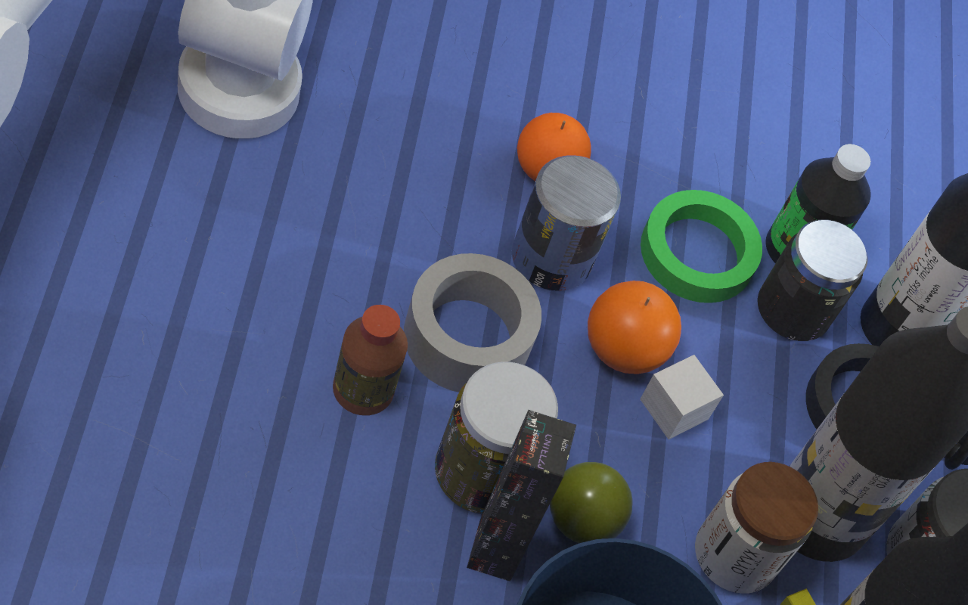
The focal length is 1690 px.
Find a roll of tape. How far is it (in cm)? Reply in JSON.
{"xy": [688, 277], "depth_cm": 151.0}
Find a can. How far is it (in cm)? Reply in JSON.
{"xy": [566, 222], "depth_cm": 141.4}
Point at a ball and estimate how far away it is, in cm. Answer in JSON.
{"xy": [591, 503], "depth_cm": 132.7}
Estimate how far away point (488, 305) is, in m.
1.48
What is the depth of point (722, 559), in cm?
134.5
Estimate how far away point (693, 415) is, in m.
1.43
